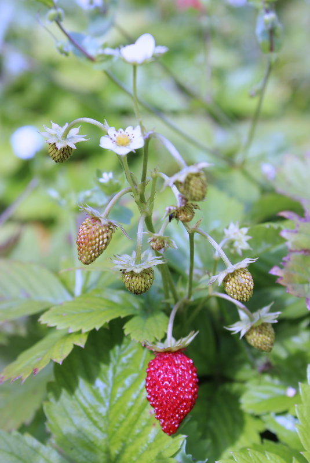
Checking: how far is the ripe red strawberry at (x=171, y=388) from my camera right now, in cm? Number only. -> 15.9
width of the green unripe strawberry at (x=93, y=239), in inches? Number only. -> 0.3
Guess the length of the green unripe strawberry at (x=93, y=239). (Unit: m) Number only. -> 0.011
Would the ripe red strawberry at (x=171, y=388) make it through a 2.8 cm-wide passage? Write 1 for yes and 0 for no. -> 1
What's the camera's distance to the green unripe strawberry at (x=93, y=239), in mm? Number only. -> 151
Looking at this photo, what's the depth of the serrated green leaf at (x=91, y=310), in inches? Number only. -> 7.1
